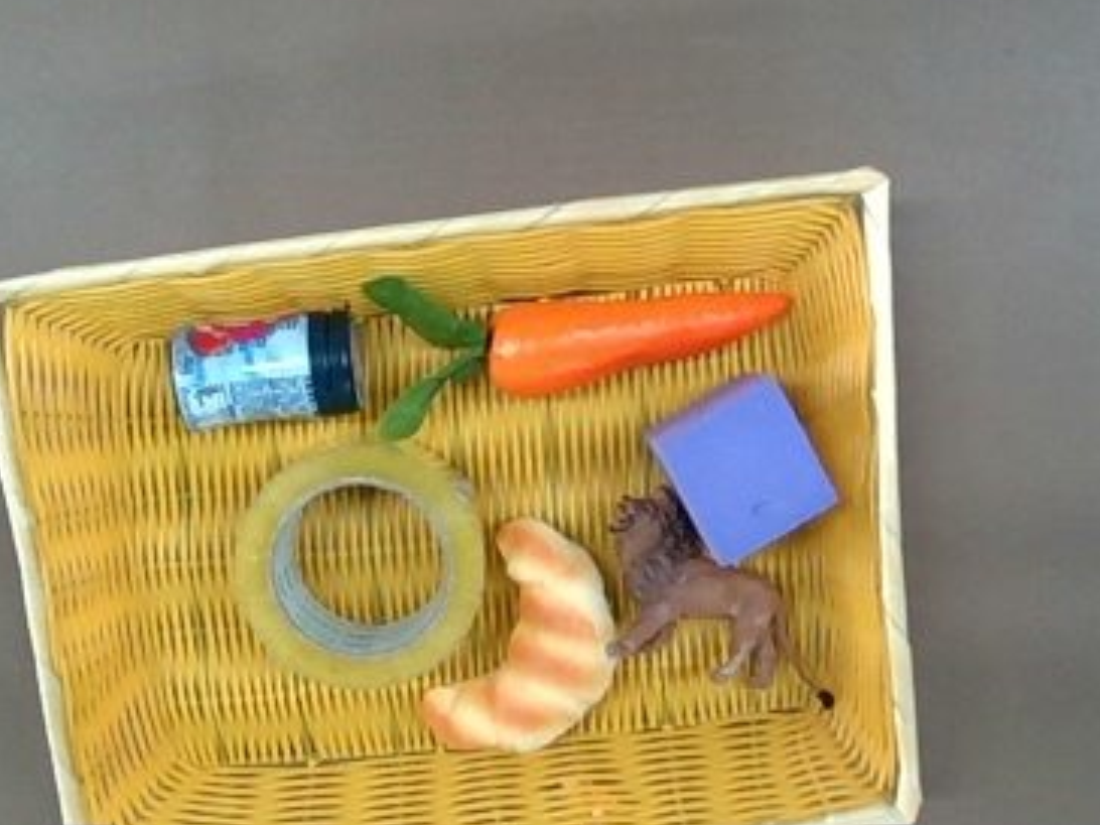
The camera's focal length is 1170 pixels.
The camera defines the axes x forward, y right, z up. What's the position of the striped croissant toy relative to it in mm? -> (543, 1, -109)
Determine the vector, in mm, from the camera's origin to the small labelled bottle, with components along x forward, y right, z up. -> (512, -114, 32)
